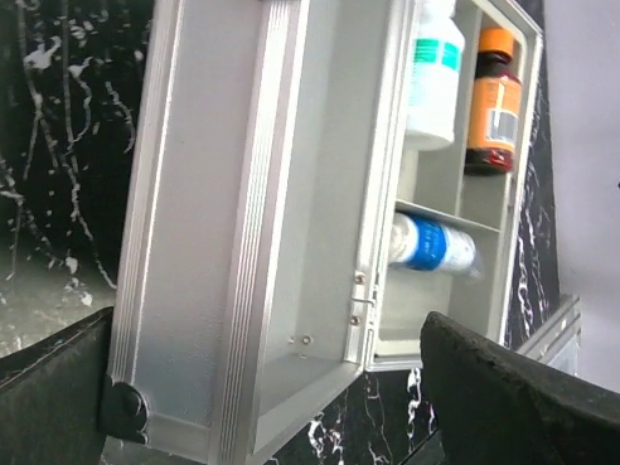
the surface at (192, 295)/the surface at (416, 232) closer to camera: The surface at (192, 295).
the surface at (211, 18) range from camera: 12 cm.
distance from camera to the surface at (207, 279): 11 cm.
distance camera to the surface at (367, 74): 27 cm.
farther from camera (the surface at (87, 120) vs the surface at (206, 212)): The surface at (87, 120).
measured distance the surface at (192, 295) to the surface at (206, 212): 2 cm.
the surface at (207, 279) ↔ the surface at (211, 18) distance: 6 cm.
